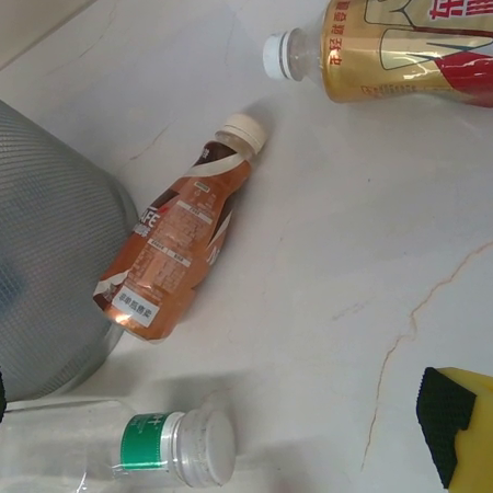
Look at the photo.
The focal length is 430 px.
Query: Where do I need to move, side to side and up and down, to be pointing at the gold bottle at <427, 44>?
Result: 10.8 cm right, then 5.9 cm up.
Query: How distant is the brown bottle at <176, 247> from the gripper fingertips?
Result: 17.7 cm.
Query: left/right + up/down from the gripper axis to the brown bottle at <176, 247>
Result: 2.1 cm left, then 5.8 cm down.
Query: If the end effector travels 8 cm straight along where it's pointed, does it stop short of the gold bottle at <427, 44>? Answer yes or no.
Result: Yes.
